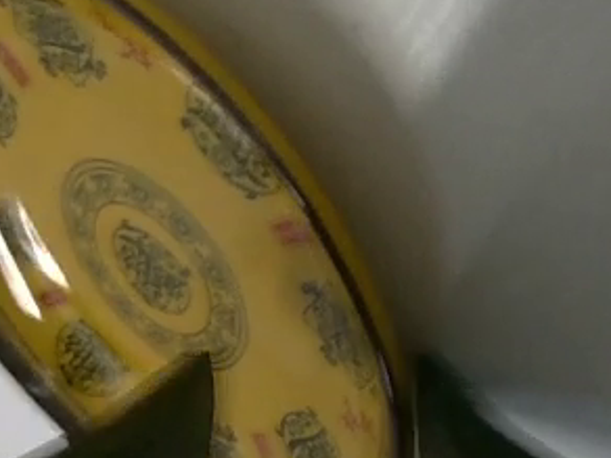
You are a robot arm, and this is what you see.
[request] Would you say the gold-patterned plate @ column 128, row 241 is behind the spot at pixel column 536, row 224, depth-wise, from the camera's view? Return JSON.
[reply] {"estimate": true}
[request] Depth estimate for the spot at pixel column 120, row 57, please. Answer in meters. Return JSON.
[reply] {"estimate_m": 0.140}
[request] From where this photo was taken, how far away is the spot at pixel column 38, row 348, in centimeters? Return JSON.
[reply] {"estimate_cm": 22.3}
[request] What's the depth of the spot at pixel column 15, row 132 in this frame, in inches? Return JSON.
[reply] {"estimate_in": 7.0}
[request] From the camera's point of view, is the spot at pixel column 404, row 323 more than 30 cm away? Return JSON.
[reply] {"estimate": false}
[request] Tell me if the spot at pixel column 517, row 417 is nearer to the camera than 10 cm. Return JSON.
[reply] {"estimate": false}
